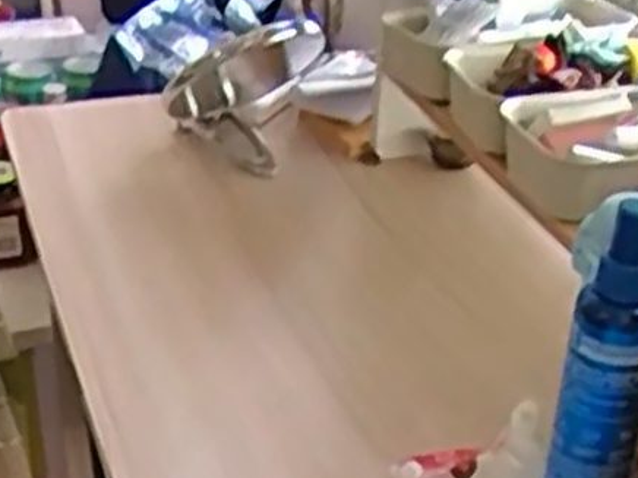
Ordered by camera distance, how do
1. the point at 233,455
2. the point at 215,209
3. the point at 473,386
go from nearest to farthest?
the point at 233,455, the point at 473,386, the point at 215,209

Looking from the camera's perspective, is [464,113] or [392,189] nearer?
[464,113]

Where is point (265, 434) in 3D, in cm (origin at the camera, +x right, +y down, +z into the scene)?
(-3.3, 12.1, 68.9)

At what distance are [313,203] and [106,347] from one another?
290 millimetres

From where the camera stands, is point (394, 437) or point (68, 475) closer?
point (394, 437)

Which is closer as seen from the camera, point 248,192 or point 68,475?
point 248,192

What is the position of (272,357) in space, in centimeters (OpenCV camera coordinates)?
(-3.2, 8.2, 77.0)

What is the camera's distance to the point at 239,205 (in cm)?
98.6

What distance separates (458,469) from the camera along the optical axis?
63.5 centimetres

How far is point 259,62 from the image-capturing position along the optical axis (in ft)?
3.781

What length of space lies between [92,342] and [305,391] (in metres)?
0.151

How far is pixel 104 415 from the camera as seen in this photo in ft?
2.294

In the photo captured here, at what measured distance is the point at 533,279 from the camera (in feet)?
2.935

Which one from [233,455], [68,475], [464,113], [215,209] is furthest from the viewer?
[68,475]

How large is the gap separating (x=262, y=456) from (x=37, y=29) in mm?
1008

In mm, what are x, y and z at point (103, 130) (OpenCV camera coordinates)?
(-206, -103, 1076)

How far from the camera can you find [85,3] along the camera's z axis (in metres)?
1.603

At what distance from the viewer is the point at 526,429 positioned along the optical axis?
2.175ft

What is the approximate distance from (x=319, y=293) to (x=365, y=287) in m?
0.037

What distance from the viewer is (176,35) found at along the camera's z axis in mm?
1398

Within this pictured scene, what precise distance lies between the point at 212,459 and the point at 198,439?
0.87 inches

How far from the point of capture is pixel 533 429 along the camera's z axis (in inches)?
25.86

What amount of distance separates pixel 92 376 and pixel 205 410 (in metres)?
0.087
